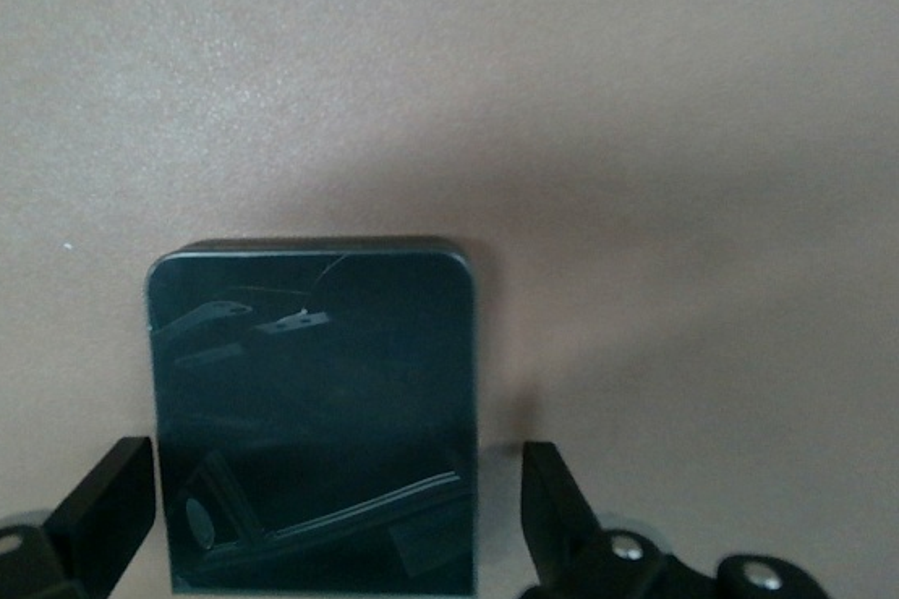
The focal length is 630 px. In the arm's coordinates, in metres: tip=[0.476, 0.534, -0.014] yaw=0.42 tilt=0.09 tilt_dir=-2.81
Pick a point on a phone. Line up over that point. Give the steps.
Phone: at (313, 420)
Where the gripper would land: (343, 457)
Error right in the image ≈ -0.003 m
Error up in the image ≈ 0.020 m
Image right, in the arm's axes = (cos(yaw), sin(yaw)) = (cos(0.42), sin(0.42)) = (0.913, 0.408)
Image up, in the arm's axes = (-sin(yaw), cos(yaw)) = (-0.408, 0.913)
Move = error right × image right + error up × image up = -0.003 × (0.913, 0.408) + 0.020 × (-0.408, 0.913) = (-0.011, 0.017) m
Goal = tip + move = (0.476, 0.534) + (-0.011, 0.017) = (0.465, 0.551) m
Distance to move = √((-0.011)² + 0.017²) = 0.02025 m
Lined up before moving (within 0.02 m)? 0.02025 ≥ 0.02, so no
